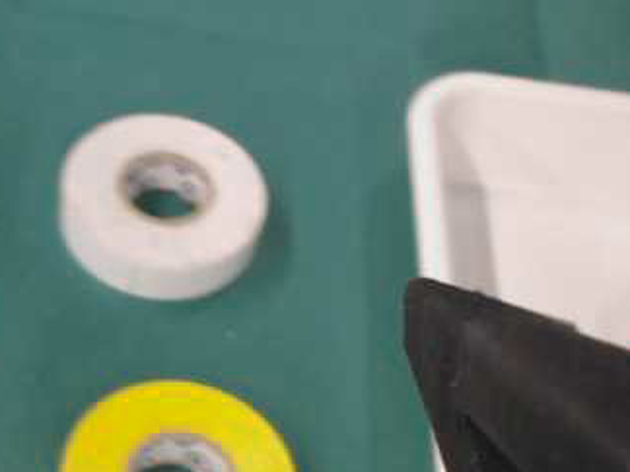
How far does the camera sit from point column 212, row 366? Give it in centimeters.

It's about 42.7 cm away.

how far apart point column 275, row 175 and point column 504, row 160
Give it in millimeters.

91 mm

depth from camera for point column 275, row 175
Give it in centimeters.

The camera is 49.0 cm from point column 275, row 175.

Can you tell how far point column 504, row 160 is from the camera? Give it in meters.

The camera is 0.503 m from point column 504, row 160.

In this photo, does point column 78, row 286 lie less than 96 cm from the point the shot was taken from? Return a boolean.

true

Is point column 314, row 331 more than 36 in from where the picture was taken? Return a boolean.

false

